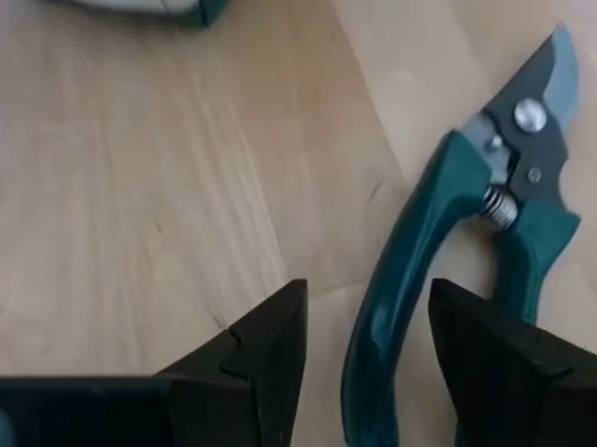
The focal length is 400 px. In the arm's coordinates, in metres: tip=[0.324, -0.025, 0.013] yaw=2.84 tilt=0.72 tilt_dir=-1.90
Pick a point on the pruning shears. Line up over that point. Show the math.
Pruning shears: at (458, 184)
Going straight down, the gripper lands at: (365, 297)
Gap right in the image ~ 0.028 m
Gap up in the image ~ 0.034 m
Image right, in the arm's axes = (cos(yaw), sin(yaw)) = (cos(2.84), sin(2.84)) = (-0.955, 0.297)
Image up, in the arm's axes = (-sin(yaw), cos(yaw)) = (-0.297, -0.955)
Move = gap right * image right + gap up * image up = 0.028 * (-0.955, 0.297) + 0.034 * (-0.297, -0.955) = (-0.037, -0.024) m
New position = tip + move = (0.324, -0.025) + (-0.037, -0.024) = (0.287, -0.049) m
Distance to move = sqrt((-0.037)**2 + (-0.024)**2) = 0.044 m
Lined up before moving (within 0.02 m)? 0.044 >= 0.02, so no
